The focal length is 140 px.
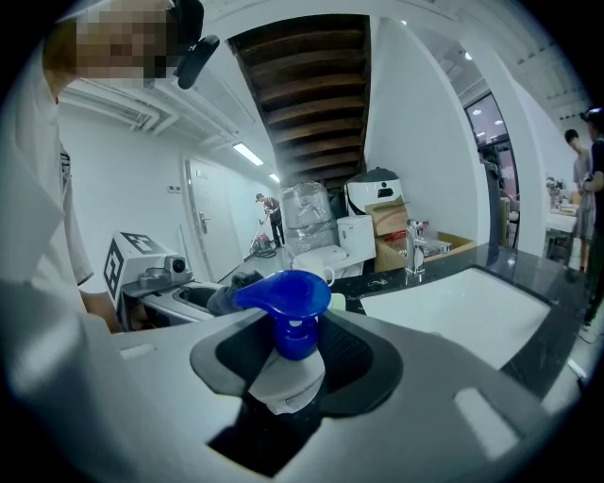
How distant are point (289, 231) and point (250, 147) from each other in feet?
7.481

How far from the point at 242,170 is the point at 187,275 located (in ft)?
12.712

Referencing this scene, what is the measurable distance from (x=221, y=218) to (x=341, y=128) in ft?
7.725

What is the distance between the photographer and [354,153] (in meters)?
1.904

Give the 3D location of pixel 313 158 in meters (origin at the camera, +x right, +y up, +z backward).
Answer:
(0.206, 1.221, -1.992)

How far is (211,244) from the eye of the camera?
204.0 centimetres

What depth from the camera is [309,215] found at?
138.4 centimetres

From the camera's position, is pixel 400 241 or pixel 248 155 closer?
pixel 400 241

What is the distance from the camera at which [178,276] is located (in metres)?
0.143

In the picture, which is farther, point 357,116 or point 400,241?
point 357,116

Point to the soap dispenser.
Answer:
(288, 306)

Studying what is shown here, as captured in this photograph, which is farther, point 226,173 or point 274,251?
point 274,251

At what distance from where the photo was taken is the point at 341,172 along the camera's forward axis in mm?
2180

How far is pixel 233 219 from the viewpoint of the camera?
9.081 feet

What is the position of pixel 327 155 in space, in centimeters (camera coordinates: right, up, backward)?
(40.5, 126.0, -195.9)

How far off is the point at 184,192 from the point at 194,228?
53.0 centimetres

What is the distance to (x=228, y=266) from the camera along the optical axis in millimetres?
2375

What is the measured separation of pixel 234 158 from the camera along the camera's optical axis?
2.998m
